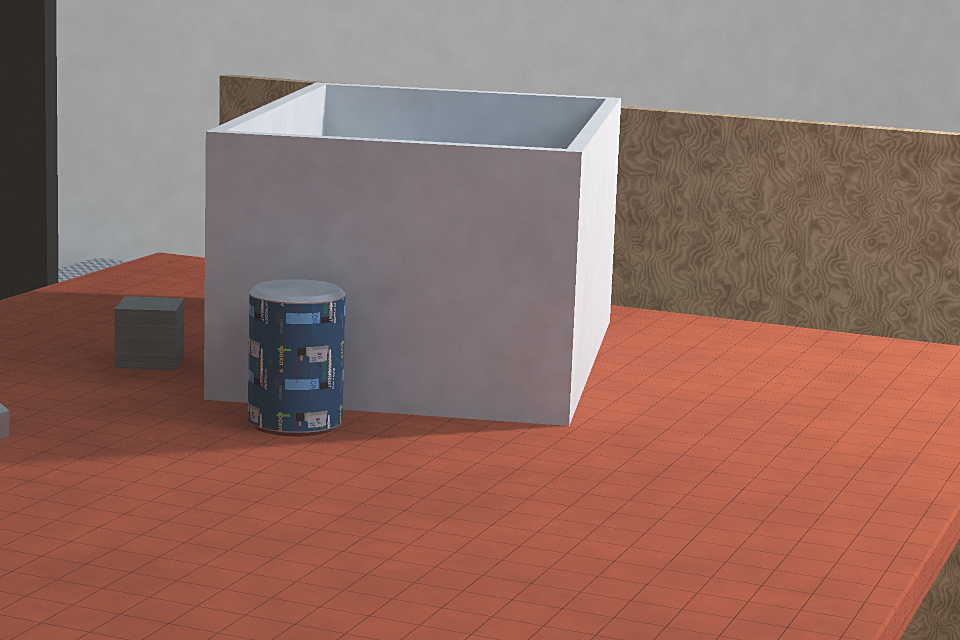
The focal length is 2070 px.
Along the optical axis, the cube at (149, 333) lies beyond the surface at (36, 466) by 0.3 m.
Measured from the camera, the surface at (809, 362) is 1.9 m away.
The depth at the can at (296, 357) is 1.6 m.
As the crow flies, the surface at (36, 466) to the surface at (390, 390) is 0.3 m.
